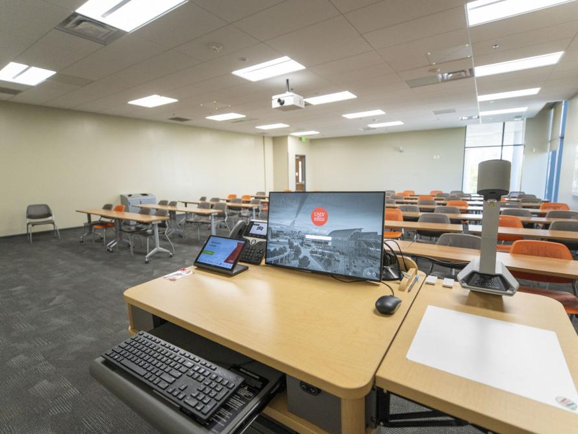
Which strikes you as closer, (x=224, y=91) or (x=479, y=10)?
(x=479, y=10)

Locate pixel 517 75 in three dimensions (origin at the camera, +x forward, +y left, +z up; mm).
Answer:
(4871, -3927, 2435)

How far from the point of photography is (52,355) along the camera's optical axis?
89.8 inches

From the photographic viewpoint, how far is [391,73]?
15.2 ft

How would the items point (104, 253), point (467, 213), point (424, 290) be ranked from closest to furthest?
point (424, 290) < point (104, 253) < point (467, 213)

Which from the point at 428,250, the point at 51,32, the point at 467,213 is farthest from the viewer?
the point at 467,213

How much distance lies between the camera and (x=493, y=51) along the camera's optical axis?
153 inches

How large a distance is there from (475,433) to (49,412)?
2.46m

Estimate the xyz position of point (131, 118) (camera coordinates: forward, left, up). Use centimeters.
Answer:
(809, 442, 274)

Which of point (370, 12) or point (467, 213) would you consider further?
point (467, 213)

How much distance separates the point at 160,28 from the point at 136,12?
0.26 metres

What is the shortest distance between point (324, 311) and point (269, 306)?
0.21 m

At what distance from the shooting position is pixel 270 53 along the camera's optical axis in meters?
3.81

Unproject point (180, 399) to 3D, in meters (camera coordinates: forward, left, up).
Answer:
(0.79, 0.30, -0.50)

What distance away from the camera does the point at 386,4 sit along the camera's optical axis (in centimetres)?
275

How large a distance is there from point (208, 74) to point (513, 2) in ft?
12.9

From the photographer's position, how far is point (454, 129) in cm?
1037

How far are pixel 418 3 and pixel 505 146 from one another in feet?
31.3

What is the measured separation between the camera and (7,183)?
6302mm

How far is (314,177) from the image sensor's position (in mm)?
13726

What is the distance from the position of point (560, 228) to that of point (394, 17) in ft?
10.4

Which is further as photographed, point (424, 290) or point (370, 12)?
point (370, 12)

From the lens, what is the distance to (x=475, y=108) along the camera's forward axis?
741cm
